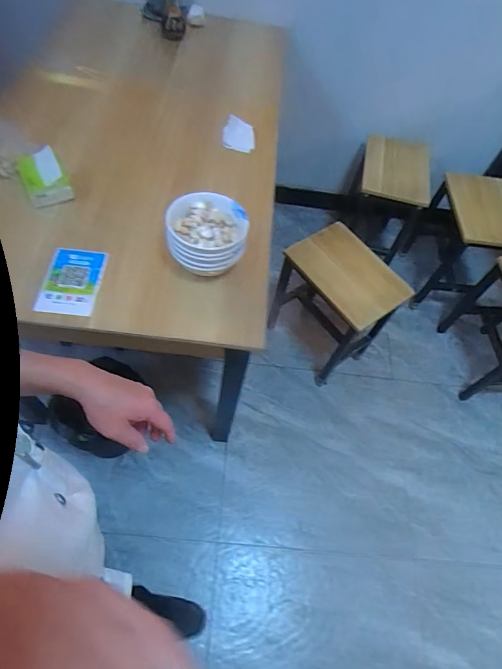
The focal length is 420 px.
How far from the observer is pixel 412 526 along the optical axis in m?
1.30

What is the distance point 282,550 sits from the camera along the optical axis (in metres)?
1.25

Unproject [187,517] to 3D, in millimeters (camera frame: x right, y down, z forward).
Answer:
(-190, 550, 1254)

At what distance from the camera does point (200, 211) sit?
77.2 cm

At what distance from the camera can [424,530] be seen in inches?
51.20

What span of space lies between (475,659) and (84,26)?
7.051ft

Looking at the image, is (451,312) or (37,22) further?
(451,312)

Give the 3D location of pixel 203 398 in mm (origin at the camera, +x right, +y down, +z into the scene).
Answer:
(-165, 221, 1447)

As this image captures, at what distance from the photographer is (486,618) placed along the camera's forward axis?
3.914ft

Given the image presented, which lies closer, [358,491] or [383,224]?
[358,491]

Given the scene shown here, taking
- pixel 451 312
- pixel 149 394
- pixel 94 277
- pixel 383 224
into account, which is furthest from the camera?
pixel 383 224

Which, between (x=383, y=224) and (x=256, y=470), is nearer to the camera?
(x=256, y=470)

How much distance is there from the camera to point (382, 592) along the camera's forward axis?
1198 mm

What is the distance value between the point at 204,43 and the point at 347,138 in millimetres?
721

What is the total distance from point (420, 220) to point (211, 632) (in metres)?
1.68

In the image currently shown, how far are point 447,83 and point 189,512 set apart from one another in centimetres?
172.3

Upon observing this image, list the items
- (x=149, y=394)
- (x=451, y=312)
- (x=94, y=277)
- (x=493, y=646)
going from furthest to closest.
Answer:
(x=451, y=312) > (x=493, y=646) > (x=94, y=277) > (x=149, y=394)

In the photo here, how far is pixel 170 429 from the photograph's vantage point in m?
0.51

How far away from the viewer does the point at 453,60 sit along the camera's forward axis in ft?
4.72

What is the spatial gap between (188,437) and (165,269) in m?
0.71

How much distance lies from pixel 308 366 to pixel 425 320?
0.53m

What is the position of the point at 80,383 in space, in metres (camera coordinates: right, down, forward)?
(-0.188, 0.055, 0.459)

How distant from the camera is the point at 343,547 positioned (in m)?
1.25
